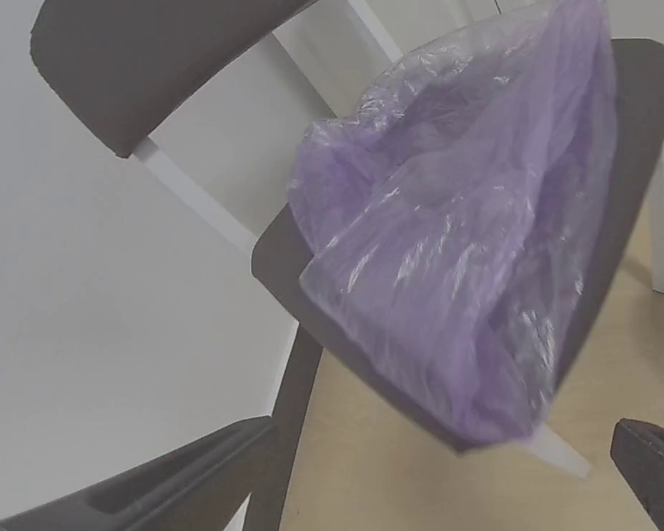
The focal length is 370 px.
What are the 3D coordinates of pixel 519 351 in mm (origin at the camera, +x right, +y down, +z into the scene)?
(81, 40, 147)

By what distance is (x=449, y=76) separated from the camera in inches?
13.08

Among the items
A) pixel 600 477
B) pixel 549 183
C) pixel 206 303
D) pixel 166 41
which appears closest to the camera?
pixel 549 183

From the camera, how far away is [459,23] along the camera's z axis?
20.61 inches

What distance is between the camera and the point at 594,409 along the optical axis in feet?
1.473

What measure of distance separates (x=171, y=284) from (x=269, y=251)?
0.370 meters

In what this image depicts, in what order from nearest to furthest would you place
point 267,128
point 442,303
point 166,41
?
point 442,303, point 166,41, point 267,128

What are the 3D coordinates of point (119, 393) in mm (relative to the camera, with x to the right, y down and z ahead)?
(-367, 212, 599)

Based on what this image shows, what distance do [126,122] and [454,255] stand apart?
35.8 centimetres

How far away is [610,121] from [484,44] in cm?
17.9

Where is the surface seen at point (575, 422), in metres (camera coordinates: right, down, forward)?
(0.356, 0.251, 0.460)

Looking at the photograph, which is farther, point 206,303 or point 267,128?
point 267,128

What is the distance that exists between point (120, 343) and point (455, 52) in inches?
26.00

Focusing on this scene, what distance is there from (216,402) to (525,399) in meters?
0.687

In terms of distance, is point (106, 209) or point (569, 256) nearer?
point (569, 256)

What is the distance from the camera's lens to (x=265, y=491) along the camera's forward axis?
0.729 m

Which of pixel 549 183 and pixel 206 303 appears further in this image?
pixel 206 303

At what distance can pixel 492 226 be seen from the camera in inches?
6.21

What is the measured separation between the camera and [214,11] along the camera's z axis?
361 mm

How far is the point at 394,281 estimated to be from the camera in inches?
6.83

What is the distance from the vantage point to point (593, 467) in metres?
0.407

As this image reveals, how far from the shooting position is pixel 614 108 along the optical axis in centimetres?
19.7

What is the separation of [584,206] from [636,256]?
532 millimetres
